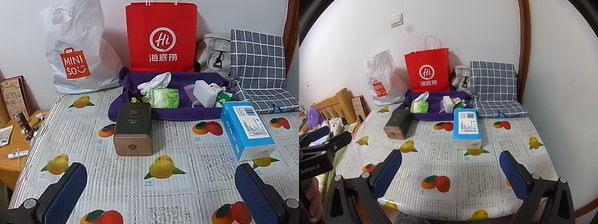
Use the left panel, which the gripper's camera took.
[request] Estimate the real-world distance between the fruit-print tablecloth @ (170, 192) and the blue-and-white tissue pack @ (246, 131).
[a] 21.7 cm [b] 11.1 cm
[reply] a
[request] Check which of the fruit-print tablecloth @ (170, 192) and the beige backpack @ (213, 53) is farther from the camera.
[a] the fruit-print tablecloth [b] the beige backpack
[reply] b
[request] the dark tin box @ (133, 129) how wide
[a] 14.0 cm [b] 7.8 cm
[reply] b
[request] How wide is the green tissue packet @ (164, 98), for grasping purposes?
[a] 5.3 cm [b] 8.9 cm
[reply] a
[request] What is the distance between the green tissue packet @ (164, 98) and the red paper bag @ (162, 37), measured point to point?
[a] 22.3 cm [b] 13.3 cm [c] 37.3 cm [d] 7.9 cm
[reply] a
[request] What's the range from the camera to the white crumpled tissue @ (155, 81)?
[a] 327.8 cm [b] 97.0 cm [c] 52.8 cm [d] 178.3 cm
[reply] c
